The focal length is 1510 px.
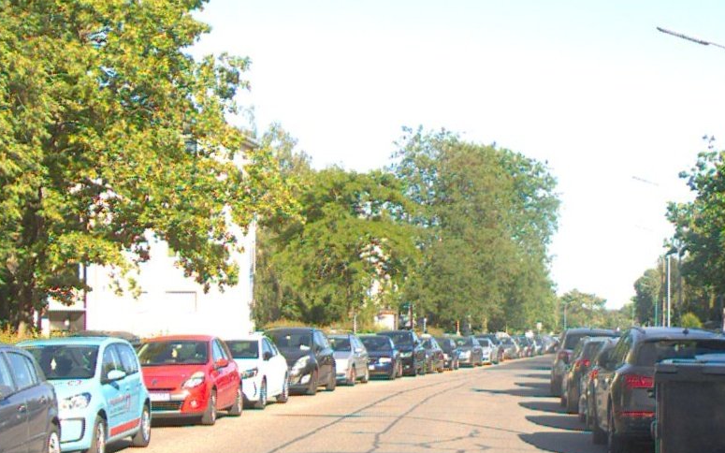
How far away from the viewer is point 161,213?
149 feet

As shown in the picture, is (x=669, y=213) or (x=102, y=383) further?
(x=669, y=213)

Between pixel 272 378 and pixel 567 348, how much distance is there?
8696 millimetres

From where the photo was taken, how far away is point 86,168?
51.8 metres

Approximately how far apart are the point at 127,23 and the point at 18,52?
19.2 feet

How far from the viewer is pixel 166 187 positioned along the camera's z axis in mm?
45935

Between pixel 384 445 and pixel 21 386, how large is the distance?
6776mm

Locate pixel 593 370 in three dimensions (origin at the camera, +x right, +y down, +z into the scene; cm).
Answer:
(383, 227, 2495)

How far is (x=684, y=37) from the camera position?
39.2 m

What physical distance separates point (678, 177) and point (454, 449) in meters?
51.5

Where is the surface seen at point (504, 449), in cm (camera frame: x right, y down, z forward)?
(192, 288, 2031)

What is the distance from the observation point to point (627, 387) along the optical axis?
18.6m

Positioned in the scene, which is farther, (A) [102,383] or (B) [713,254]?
(B) [713,254]

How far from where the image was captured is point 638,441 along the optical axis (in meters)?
18.9

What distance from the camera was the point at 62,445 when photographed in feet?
53.0

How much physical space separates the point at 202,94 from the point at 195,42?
3134 millimetres

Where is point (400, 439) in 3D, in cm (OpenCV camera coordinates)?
(55, 291, 2151)

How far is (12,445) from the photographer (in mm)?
14128

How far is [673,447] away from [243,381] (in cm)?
1667

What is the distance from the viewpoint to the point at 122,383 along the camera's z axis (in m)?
19.1
